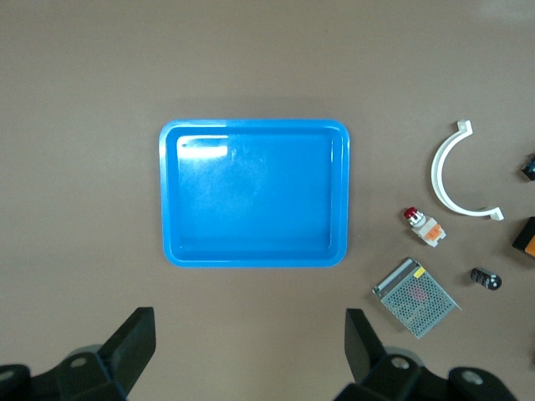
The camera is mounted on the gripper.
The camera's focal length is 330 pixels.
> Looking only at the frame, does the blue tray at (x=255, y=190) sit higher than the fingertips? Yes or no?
yes
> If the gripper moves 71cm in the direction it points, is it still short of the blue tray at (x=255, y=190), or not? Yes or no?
no
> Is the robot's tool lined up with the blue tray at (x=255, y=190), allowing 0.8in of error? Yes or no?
no
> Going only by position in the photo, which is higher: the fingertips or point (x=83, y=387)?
the fingertips
